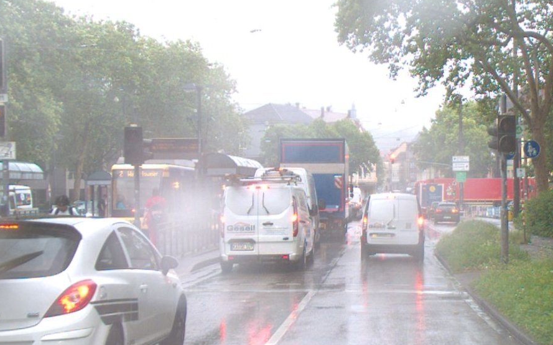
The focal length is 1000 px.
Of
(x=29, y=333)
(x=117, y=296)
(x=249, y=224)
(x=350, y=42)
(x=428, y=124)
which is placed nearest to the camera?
(x=29, y=333)

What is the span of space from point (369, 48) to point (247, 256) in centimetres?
2050

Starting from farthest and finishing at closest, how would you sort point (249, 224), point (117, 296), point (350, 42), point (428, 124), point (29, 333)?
point (350, 42), point (249, 224), point (428, 124), point (117, 296), point (29, 333)

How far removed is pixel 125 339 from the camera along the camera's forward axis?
8198 millimetres

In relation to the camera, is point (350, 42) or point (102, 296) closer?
point (102, 296)

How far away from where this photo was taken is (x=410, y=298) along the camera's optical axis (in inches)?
1045

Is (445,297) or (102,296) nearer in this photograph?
(102,296)

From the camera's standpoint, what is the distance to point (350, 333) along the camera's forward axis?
127ft

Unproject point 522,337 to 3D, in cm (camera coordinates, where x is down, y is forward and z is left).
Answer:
(193, 1199, -299)

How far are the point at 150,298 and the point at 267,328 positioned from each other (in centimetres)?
1363

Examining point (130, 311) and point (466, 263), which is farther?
point (466, 263)

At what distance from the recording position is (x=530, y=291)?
48.3 ft

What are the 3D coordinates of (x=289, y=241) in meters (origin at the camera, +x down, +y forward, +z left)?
(1.49, 22.91, -0.30)

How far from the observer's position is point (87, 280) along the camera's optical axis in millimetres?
8084

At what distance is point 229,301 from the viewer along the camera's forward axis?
75.4 ft

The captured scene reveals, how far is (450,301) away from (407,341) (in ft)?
31.1

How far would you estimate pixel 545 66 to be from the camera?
17.3 meters

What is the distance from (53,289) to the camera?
7.91 meters

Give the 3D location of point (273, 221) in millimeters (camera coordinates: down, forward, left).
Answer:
(1058, 22905, 59)

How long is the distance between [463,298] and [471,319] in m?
3.03

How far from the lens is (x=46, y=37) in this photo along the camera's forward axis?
75.3 meters

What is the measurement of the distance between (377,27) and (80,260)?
104 ft

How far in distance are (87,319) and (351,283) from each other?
31.5 m
